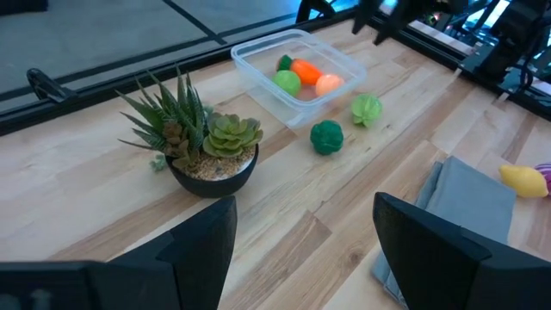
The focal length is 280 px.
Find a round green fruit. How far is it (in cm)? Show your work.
Pixel: (286, 78)
Edge pixels: (277, 72), (300, 89)
Span in pixels = √((300 − 277)² + (89 − 72)²) = 29 px
True span ≈ 4.7 cm
Distance from the camera = focal length × true span ÷ span in pixels = 280 × 4.7 ÷ 29 = 45.4 cm
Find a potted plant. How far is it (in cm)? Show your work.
Pixel: (205, 140)
Edge pixels: (141, 101), (250, 174)
Span in pixels = √((250 − 141)² + (174 − 101)²) = 131 px
True span ≈ 13.5 cm
Distance from the camera = focal length × true span ÷ span in pixels = 280 × 13.5 ÷ 131 = 28.9 cm
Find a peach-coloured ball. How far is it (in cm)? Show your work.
Pixel: (330, 81)
Edge pixels: (316, 88), (339, 76)
Span in pixels = √((339 − 316)² + (88 − 76)²) = 26 px
True span ≈ 4.2 cm
Distance from the camera = focal length × true span ÷ span in pixels = 280 × 4.2 ÷ 26 = 45.2 cm
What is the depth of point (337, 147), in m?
0.390
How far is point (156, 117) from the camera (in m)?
0.280
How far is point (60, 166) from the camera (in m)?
0.329
